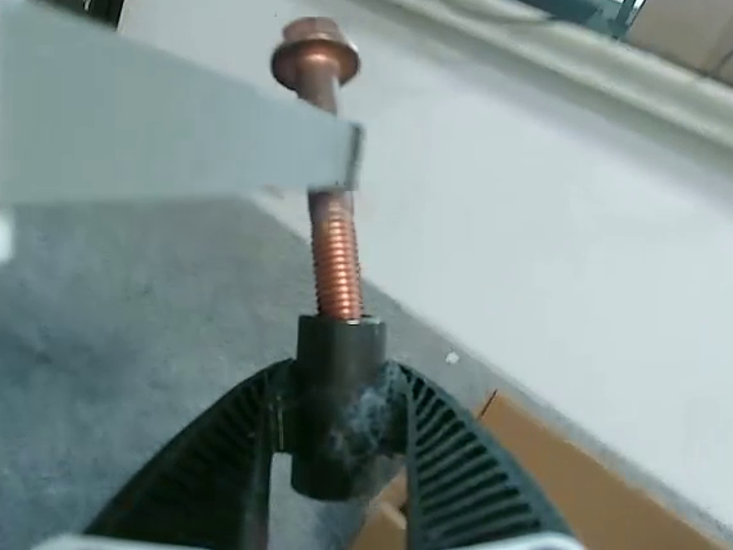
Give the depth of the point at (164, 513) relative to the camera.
Approximately 8.3 cm.
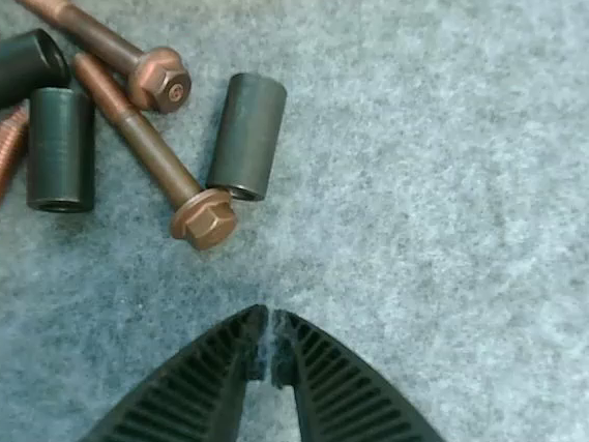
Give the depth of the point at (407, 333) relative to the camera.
Approximately 13.3 cm.
